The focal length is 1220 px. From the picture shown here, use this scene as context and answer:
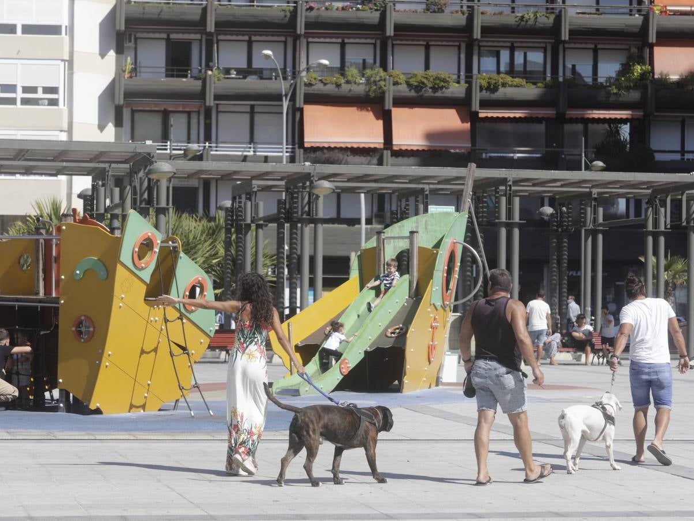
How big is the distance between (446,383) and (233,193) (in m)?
11.3

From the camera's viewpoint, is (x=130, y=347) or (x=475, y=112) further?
(x=475, y=112)

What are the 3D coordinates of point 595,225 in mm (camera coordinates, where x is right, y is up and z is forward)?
(6589, 928, 32296)

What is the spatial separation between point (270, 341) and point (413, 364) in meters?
3.31

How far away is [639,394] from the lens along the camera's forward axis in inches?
429

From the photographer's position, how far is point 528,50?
164 ft

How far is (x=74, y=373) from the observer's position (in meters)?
14.5

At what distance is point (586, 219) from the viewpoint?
3221 centimetres

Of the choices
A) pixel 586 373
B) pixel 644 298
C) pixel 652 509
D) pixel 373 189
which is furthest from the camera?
pixel 373 189

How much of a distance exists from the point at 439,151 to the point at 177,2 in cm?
1184

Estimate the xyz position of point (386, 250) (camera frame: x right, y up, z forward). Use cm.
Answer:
(66, 16, 2048)

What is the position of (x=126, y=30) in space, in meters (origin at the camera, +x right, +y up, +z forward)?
(-8.70, 9.04, 48.24)

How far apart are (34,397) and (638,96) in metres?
37.2

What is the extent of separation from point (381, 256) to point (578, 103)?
99.7 ft

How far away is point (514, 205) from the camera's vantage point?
1140 inches

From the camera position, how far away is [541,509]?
8.34 m

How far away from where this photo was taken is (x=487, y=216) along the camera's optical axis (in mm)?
47218

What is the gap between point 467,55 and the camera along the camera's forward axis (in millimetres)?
49818

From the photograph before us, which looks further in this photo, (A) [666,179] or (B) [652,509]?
(A) [666,179]

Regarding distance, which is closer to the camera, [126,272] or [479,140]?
[126,272]

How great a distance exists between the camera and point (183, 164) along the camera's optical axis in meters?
26.7

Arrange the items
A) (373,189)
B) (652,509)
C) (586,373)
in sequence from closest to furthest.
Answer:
1. (652,509)
2. (586,373)
3. (373,189)

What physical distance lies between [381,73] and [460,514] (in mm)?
40886
